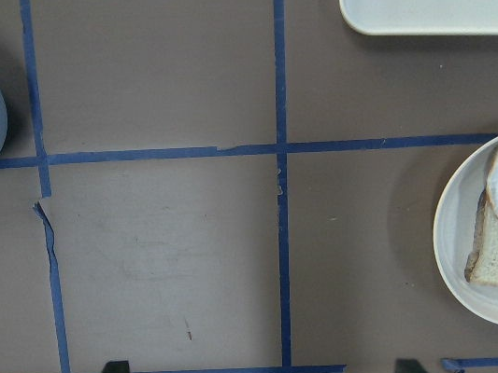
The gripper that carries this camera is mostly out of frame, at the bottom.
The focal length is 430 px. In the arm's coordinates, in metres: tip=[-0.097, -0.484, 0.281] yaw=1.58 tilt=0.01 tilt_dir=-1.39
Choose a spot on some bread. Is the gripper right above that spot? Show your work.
Bread: at (495, 256)
Where the gripper would land: (242, 239)
Offset right in the picture ≈ 0.250 m
Offset up in the picture ≈ -0.018 m
Picture right, in the arm's axes = (cos(yaw), sin(yaw)) = (cos(1.58), sin(1.58)) = (-0.009, 1.000)
Picture up, in the arm's axes = (-sin(yaw), cos(yaw)) = (-1.000, -0.009)
Move = offset right * picture right + offset up * picture up = 0.250 * (-0.009, 1.000) + (-0.018) * (-1.000, -0.009) = (0.016, 0.250) m
Goal = tip + move = (-0.097, -0.484) + (0.016, 0.250) = (-0.081, -0.234) m
Distance to move = sqrt(0.016^2 + 0.250^2) = 0.251 m
Lined up (within 0.02 m)? 0.251 >= 0.02, so no
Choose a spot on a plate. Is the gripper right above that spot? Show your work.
Plate: at (497, 305)
Where the gripper would land: (242, 239)
Offset right in the picture ≈ 0.260 m
Offset up in the picture ≈ -0.071 m
Picture right, in the arm's axes = (cos(yaw), sin(yaw)) = (cos(1.58), sin(1.58)) = (-0.009, 1.000)
Picture up, in the arm's axes = (-sin(yaw), cos(yaw)) = (-1.000, -0.009)
Move = offset right * picture right + offset up * picture up = 0.260 * (-0.009, 1.000) + (-0.071) * (-1.000, -0.009) = (0.069, 0.261) m
Goal = tip + move = (-0.097, -0.484) + (0.069, 0.261) = (-0.028, -0.223) m
Distance to move = sqrt(0.069^2 + 0.261^2) = 0.270 m
Lined up (within 0.02 m)? 0.270 >= 0.02, so no
